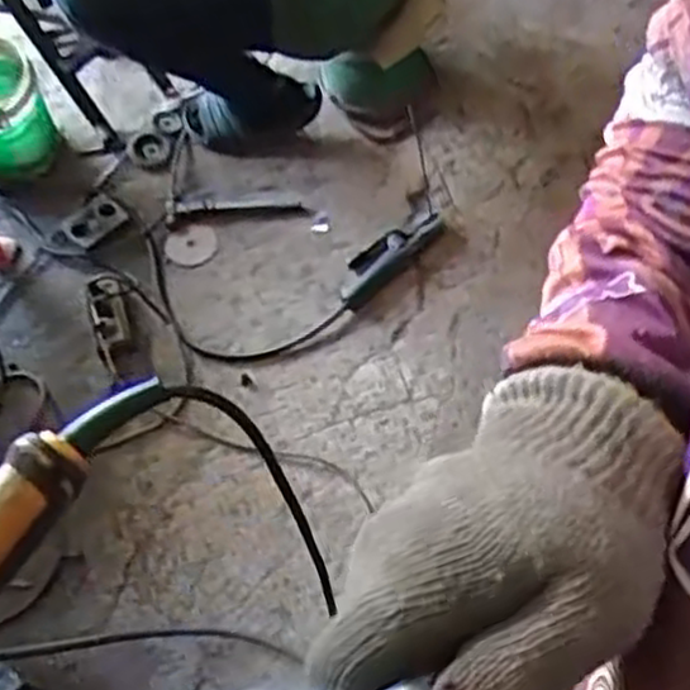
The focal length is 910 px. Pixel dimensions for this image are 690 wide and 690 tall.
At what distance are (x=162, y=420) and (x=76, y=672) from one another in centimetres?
39.9

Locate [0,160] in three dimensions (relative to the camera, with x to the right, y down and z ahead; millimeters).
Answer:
(-572, -301, 1690)

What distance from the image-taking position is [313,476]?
141.2 centimetres

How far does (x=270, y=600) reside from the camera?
1.329 m

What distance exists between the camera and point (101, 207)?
5.519 ft

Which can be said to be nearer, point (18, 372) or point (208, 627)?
point (208, 627)

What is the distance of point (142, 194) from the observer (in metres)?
1.699

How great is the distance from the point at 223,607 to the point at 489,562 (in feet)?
3.813

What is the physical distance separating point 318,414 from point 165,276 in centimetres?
37.5

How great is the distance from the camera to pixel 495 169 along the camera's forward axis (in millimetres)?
1659

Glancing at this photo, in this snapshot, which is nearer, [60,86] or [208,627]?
[208,627]

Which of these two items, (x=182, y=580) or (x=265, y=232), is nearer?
(x=182, y=580)

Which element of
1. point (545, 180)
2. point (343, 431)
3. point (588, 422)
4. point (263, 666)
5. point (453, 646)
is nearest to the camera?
point (453, 646)

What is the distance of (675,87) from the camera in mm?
352

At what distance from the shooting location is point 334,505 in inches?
54.28

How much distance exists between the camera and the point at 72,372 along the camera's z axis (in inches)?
61.40

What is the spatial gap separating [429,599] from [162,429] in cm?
128.9

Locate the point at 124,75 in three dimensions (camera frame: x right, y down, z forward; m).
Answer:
(-0.389, -0.477, 1.800)

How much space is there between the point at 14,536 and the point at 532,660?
27.8 cm

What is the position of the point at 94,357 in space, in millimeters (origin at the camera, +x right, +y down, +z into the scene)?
(-402, 28, 1561)

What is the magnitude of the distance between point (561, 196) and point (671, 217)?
1.346 m

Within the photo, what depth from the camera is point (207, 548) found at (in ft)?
4.519

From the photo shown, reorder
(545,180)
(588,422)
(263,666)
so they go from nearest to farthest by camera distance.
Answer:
(588,422) < (263,666) < (545,180)
